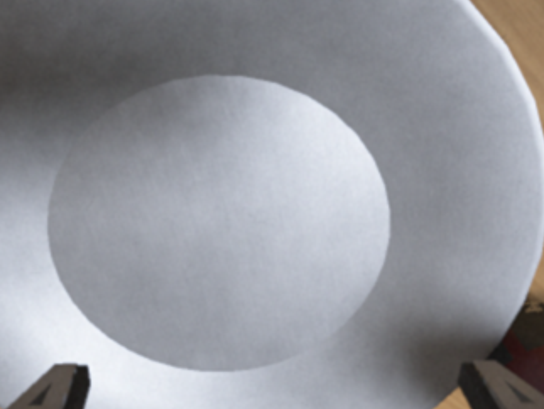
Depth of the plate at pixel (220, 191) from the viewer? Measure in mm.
220mm
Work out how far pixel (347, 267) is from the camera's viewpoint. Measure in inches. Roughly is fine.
9in
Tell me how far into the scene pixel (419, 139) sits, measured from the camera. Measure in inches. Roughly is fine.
8in
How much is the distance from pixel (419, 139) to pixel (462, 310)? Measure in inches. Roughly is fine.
3in
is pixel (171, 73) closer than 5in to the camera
Nope
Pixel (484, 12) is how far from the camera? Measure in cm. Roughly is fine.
20cm
